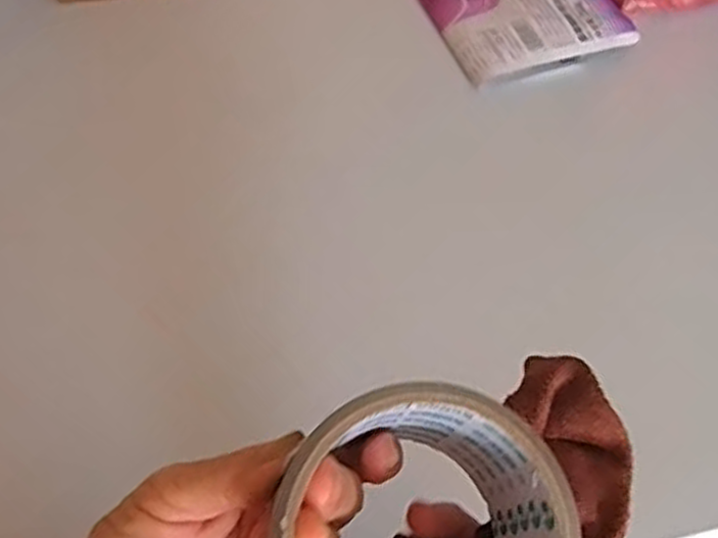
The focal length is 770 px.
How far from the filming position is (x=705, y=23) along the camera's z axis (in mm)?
633

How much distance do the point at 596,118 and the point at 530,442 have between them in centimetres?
49.5

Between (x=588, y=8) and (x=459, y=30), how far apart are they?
106 mm

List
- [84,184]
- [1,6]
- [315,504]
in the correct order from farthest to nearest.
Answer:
1. [1,6]
2. [84,184]
3. [315,504]

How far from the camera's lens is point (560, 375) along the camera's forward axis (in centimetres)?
26.1

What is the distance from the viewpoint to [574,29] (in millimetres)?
577

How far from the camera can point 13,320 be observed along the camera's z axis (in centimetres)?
55.1

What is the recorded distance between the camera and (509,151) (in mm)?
680

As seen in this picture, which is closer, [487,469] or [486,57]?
[487,469]

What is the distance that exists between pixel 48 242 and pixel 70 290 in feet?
0.124

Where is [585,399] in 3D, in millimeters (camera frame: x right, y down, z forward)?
(77, 45, 259)

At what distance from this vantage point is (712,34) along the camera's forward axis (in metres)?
0.632

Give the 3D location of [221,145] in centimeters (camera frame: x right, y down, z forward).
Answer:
(-10.5, -9.5, 59.6)

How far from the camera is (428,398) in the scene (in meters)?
0.231

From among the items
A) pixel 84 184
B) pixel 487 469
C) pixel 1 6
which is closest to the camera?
pixel 487 469

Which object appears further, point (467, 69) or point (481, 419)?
point (467, 69)

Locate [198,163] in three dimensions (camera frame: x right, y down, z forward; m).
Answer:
(-0.120, -0.079, 0.584)

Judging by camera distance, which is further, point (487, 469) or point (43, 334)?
point (43, 334)

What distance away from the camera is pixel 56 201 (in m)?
0.546

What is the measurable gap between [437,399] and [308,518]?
0.050 meters

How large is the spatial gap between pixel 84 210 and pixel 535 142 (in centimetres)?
37.8

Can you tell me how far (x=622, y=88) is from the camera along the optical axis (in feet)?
2.155
